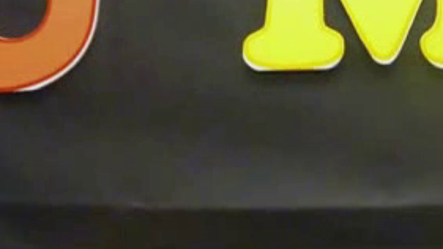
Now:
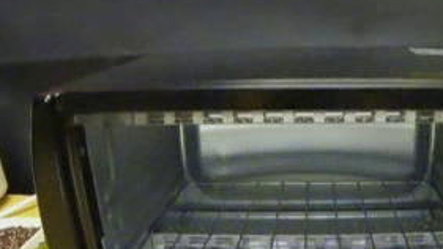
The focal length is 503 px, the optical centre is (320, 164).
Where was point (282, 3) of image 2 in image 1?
[307, 151]
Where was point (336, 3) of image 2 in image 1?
[367, 150]
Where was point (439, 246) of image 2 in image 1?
out of view
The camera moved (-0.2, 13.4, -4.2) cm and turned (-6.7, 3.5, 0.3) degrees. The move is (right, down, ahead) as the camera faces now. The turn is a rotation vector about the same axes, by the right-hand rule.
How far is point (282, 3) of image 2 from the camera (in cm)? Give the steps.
Match in image 1: (307, 151)
Lens distortion: too large to triangulate
Estimated depth ≈ 55.1 cm
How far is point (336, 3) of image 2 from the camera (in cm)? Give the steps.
Match in image 1: (367, 150)
Lens distortion: too large to triangulate
Estimated depth ≈ 55.5 cm
